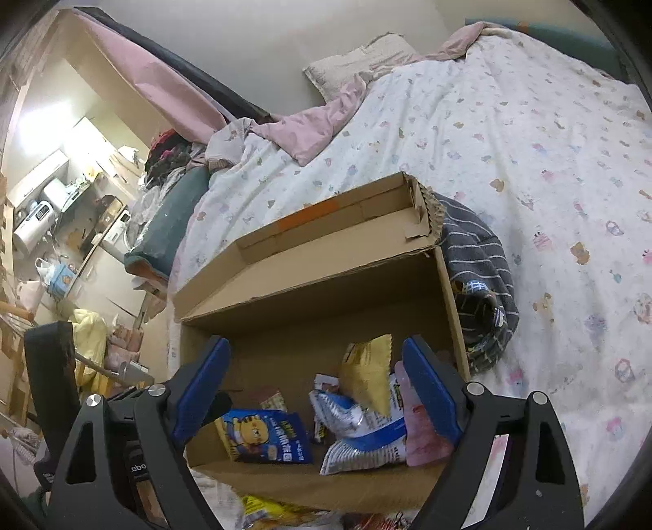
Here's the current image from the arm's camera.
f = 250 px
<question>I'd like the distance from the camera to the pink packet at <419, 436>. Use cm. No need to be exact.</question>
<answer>About 18cm from the camera.</answer>
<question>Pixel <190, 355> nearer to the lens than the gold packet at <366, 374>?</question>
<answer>Nope</answer>
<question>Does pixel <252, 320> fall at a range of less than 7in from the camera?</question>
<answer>Nope</answer>
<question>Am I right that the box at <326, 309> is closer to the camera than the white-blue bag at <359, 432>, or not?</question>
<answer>Nope</answer>
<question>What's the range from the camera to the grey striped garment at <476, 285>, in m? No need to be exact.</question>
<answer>I'd say 0.19m.</answer>
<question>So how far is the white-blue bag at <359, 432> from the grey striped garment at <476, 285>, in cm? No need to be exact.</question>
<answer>My estimate is 16cm.</answer>
